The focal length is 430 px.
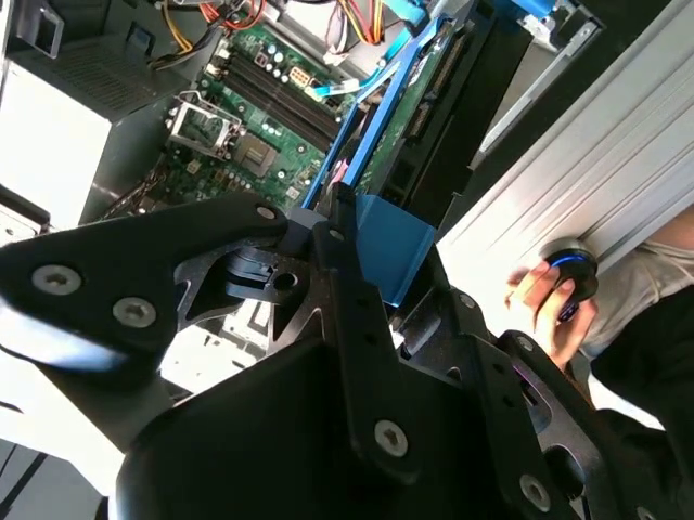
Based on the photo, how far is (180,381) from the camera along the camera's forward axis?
2.422ft

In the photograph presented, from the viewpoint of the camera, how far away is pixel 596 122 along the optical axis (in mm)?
438

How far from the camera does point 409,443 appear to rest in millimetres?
67

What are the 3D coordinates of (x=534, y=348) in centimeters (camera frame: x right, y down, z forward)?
(5.2, 2.5, 11.8)

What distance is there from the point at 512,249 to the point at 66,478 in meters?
1.34

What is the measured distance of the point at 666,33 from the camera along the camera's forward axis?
390mm

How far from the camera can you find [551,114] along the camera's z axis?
0.897 feet

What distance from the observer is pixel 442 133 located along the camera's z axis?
0.14 meters

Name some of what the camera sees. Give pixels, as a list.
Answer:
- disk (381, 107)

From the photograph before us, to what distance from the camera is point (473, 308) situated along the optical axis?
4.91 inches

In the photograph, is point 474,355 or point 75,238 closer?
point 75,238

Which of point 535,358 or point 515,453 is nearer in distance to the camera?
point 515,453

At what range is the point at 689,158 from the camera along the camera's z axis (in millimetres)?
444

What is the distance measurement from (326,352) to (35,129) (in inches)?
14.60

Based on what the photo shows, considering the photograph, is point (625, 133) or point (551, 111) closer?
point (551, 111)

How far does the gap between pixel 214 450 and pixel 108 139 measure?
35.2cm

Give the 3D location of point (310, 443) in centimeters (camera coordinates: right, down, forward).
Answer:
(-0.5, 2.9, 6.7)

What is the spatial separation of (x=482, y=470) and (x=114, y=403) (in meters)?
0.06
